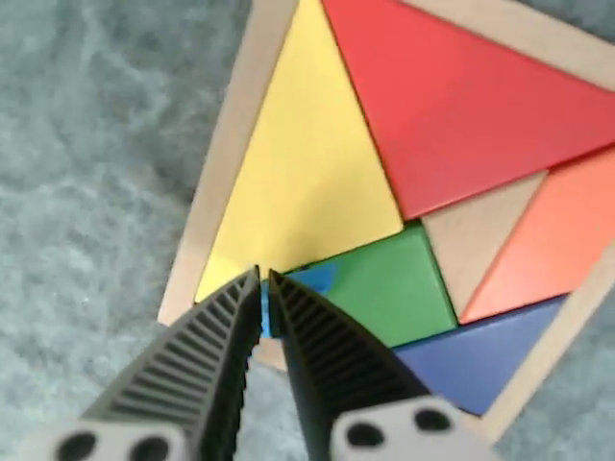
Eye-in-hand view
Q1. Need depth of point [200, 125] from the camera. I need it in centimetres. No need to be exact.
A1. 12 cm

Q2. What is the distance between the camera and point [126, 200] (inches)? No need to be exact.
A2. 5 in

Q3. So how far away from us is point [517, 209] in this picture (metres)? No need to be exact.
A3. 0.12 m

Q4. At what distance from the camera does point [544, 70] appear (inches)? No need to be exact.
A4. 4 in

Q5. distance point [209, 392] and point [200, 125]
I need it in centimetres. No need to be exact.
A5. 7 cm

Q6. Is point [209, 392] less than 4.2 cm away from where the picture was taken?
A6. No

